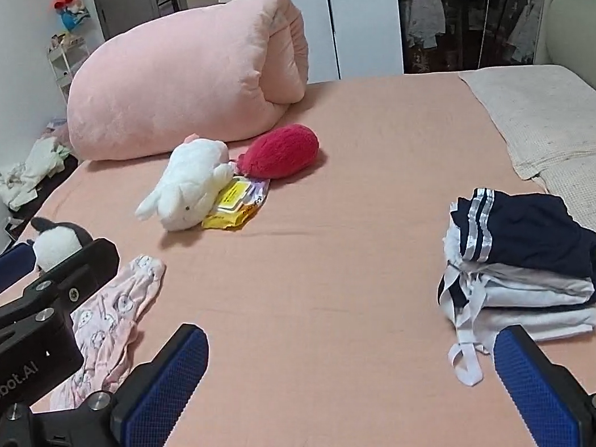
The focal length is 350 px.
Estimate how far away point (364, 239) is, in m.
0.59
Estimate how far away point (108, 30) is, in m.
2.10
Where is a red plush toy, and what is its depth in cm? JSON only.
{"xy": [285, 150], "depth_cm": 72.8}
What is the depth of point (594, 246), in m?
0.39
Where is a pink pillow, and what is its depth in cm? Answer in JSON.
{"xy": [222, 71], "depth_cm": 79.8}
